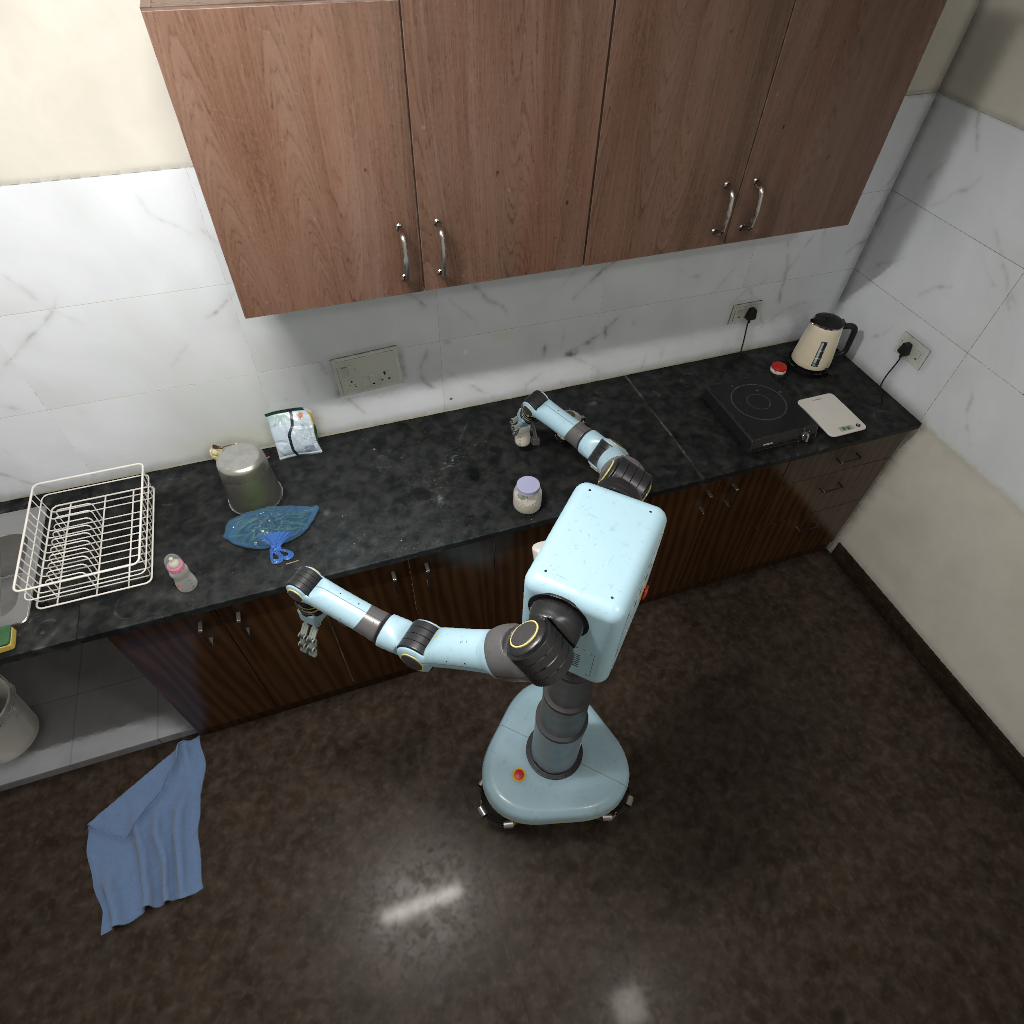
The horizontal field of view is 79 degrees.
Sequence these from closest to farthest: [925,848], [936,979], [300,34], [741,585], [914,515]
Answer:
[300,34] → [936,979] → [925,848] → [914,515] → [741,585]

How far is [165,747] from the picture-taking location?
2387 millimetres

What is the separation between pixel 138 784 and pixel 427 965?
4.019 ft

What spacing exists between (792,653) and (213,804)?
7.852 ft

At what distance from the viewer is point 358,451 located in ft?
7.326

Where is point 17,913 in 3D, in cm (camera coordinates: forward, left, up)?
(203.3, 161.3, -130.9)

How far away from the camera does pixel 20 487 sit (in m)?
2.024

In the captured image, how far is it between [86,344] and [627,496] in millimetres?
1575

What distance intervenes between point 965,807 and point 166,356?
317.9 cm

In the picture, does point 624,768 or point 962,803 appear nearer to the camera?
point 624,768

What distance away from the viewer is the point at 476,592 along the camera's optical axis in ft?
7.501

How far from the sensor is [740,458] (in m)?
2.264

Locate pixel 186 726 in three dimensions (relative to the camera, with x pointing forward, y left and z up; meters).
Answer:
(2.391, 1.249, -0.823)

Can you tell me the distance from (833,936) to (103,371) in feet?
9.538

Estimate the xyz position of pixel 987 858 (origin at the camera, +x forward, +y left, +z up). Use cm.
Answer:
(221.7, -169.2, -123.3)

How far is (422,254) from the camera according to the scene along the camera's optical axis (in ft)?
5.078

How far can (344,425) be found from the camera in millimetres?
2276

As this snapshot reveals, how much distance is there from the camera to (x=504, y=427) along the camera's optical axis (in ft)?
7.665

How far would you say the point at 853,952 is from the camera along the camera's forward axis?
202.7cm

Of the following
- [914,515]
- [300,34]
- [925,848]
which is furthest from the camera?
[914,515]

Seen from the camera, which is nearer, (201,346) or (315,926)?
(201,346)

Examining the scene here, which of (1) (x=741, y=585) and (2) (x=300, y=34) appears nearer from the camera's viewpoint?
(2) (x=300, y=34)

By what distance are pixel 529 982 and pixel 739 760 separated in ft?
3.532
